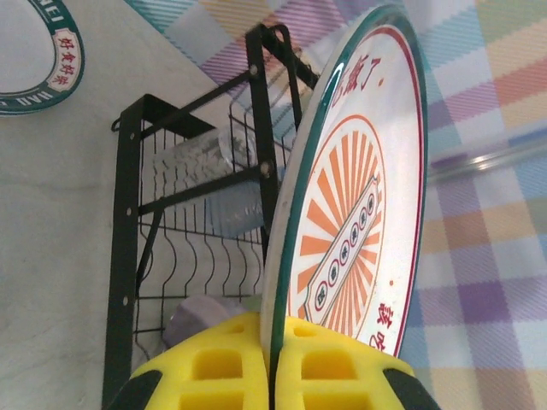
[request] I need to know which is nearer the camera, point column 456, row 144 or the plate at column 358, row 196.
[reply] The plate at column 358, row 196
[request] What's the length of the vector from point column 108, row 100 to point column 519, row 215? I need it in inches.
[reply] About 33.9 inches
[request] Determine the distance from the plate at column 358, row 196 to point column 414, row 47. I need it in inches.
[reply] About 2.9 inches
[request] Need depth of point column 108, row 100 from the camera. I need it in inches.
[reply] About 17.7 inches
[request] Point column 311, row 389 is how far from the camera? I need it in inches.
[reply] About 2.3 inches
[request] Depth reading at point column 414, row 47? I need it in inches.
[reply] About 6.0 inches
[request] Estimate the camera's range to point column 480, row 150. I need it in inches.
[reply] About 32.6 inches
